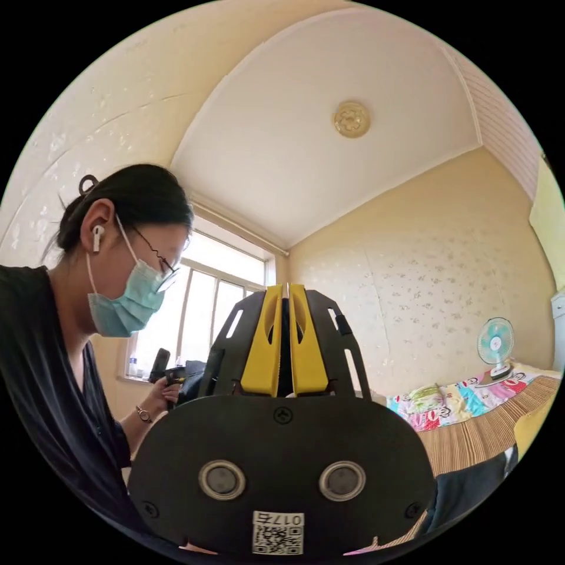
camera to pixel x=309, y=243 distance pls
Tell me briefly.
Around 8.9 feet.
What's the 3D distance pixel x=309, y=243 to pixel x=216, y=330? Tell me briefly.
Around 6.5 feet.
In terms of distance to the camera, which is greater: pixel x=216, y=330 or pixel x=388, y=303? Answer in a sentence.
It's pixel x=216, y=330.
Distance of pixel x=211, y=331 from the lens? Tell me briefly.
Close to 6.1 feet.
Estimate the real-world distance between pixel x=228, y=293 and pixel x=386, y=313. Tell me briefly.
Around 6.6 feet.
Tell me whether pixel x=228, y=293 is closer to the camera than pixel x=386, y=313. Answer yes or no.
no
What's the range from the camera to pixel x=286, y=206? Tell me briefly.
7.6 feet, roughly.
